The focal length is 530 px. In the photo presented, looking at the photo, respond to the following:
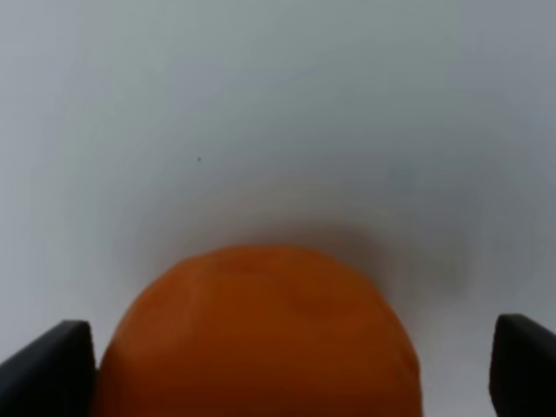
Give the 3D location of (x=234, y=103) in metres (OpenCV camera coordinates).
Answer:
(-0.012, -0.027, 0.135)

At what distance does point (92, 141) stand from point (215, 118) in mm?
33

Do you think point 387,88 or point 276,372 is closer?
point 276,372

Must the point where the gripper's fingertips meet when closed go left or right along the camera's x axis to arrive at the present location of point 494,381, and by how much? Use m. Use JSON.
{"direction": "right", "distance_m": 0.047}

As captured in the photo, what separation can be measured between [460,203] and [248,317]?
7.1cm

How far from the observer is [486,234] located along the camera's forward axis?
0.14 metres

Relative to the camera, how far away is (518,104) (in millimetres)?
134

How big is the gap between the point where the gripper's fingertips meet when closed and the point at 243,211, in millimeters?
41

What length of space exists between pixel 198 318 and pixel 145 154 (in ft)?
0.18

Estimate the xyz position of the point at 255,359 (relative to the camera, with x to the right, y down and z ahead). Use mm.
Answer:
(-5, 28, 98)

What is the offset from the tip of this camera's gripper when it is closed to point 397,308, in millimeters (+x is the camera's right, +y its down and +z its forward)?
(32, -1, 35)

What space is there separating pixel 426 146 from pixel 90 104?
8.7 centimetres

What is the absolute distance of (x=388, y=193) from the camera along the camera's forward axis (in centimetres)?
14.3

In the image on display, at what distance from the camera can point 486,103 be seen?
135mm

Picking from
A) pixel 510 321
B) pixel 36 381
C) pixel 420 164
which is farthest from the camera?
pixel 420 164

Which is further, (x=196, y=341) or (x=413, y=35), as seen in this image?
(x=413, y=35)

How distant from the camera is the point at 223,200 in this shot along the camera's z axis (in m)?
0.14

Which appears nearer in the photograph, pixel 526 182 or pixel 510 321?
pixel 510 321

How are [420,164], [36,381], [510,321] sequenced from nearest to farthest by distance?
[36,381]
[510,321]
[420,164]

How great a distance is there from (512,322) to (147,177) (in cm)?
9.6

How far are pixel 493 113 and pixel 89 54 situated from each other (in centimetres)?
10.2

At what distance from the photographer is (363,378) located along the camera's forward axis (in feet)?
0.33

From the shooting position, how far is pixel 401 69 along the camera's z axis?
133mm

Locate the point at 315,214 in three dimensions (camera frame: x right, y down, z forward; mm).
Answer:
(10, 1, 145)

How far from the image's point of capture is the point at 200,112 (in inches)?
5.36

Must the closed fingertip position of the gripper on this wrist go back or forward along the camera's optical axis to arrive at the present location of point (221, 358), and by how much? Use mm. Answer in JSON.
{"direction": "back", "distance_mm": 22}

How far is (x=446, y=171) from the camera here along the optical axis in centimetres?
14.0
